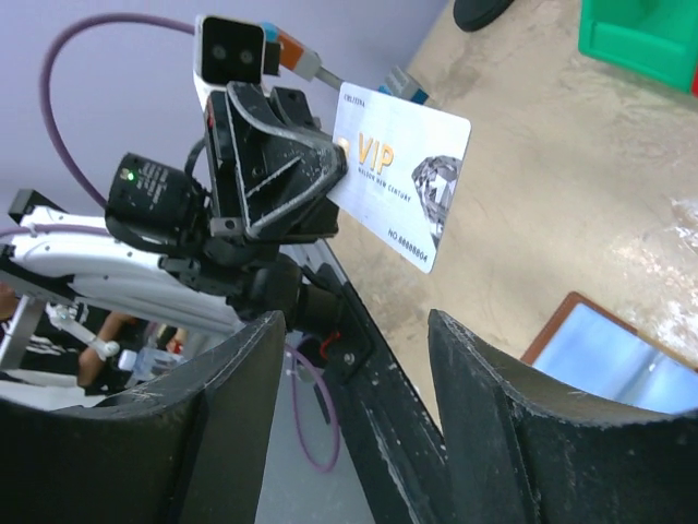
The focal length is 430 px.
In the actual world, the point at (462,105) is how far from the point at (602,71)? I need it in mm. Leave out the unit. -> 175
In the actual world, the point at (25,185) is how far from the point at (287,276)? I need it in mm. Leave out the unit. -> 447
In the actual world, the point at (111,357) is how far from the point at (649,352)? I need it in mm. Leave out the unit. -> 1708
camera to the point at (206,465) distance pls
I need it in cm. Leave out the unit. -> 7.6
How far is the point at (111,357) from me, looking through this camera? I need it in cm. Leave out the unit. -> 156.2
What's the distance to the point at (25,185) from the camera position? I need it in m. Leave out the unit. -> 0.625
